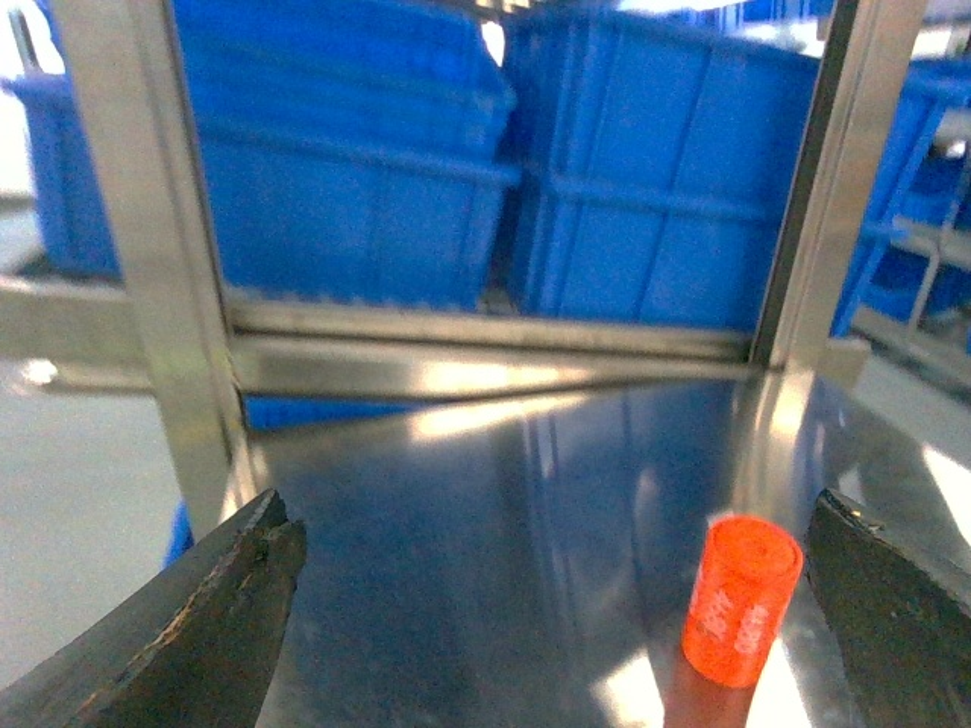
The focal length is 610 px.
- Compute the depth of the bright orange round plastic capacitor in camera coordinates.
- 300 mm
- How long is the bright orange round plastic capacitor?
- 92 mm
